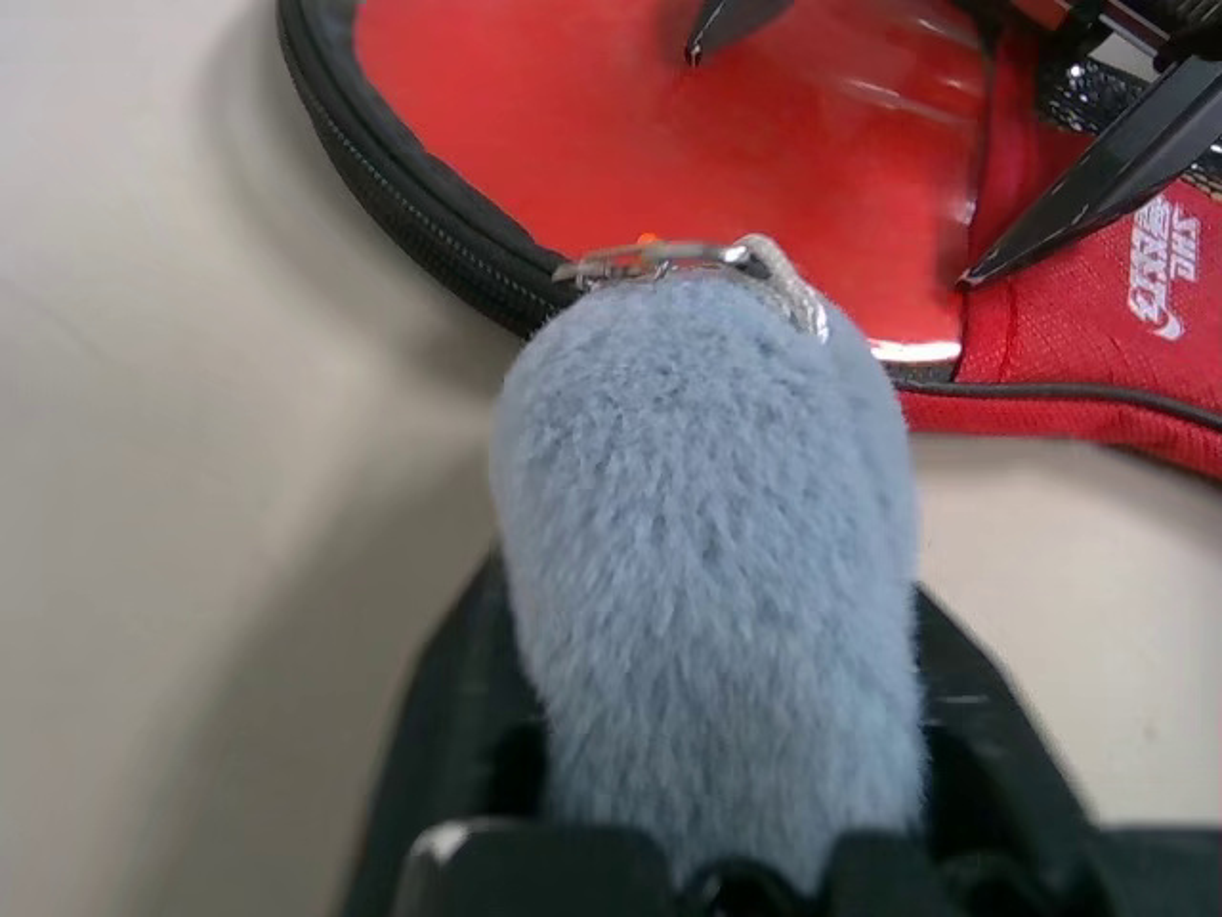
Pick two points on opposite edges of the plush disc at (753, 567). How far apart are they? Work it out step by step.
Real size ≈ 3.7 cm
Edge pixels: (510, 607), (915, 541)
Size in pixels = √((915 − 510)² + (607 − 541)²) = 410 px
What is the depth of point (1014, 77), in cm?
18.0
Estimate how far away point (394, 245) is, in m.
0.134
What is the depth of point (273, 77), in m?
0.143
